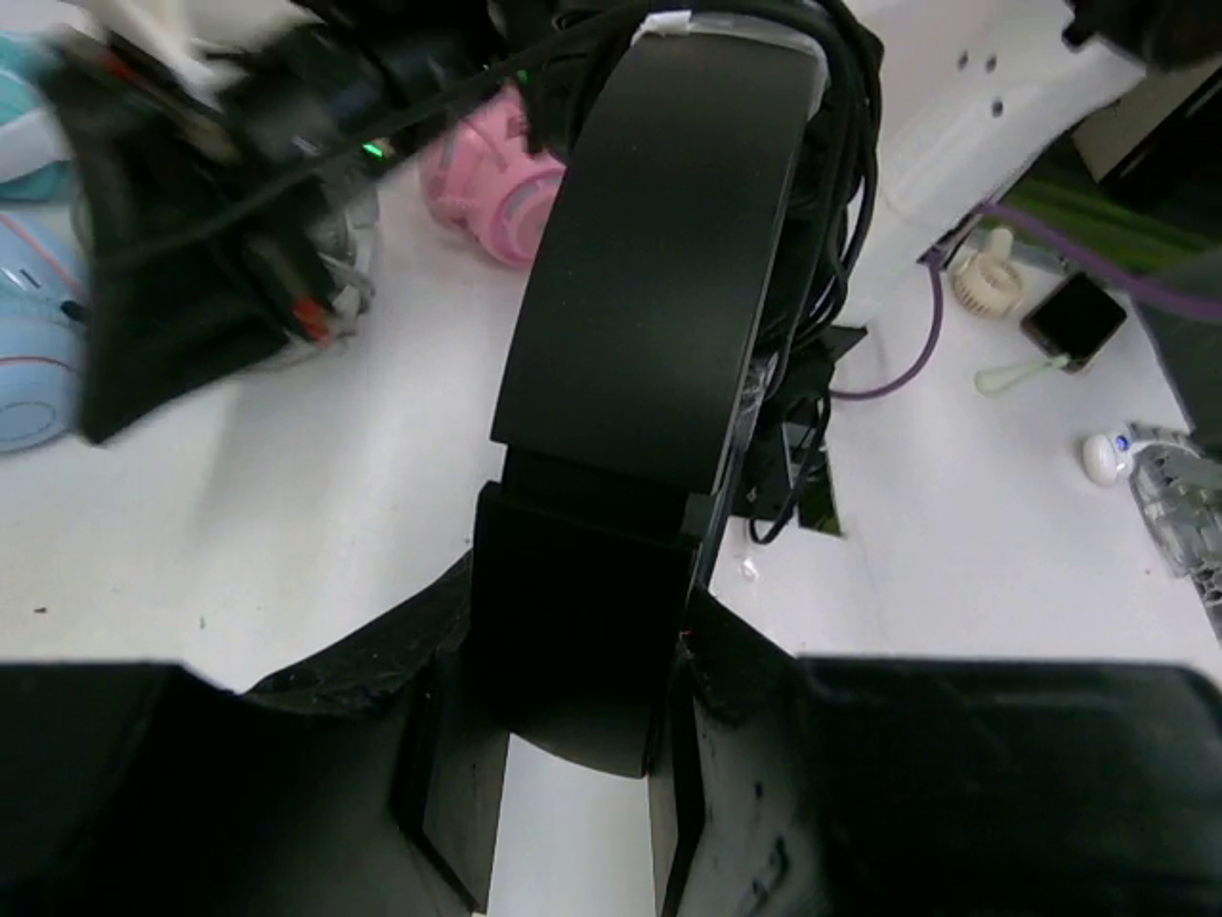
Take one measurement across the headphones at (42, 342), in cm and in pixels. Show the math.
Physical size ≈ 12.1 cm
Opposite edges: (42, 228), (42, 442)
Size in the image = 442 - 228 = 214 px
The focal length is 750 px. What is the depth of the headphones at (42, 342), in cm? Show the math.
Depth = focal length × physical size / size in the image = 750 × 12.1 / 214 = 42.4 cm
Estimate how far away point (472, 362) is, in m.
0.556
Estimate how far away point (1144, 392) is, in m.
0.812
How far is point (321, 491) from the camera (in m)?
0.470
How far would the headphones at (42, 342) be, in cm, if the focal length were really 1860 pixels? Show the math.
Depth = focal length × physical size / size in the image = 1860 × 12.1 / 214 = 105.2 cm
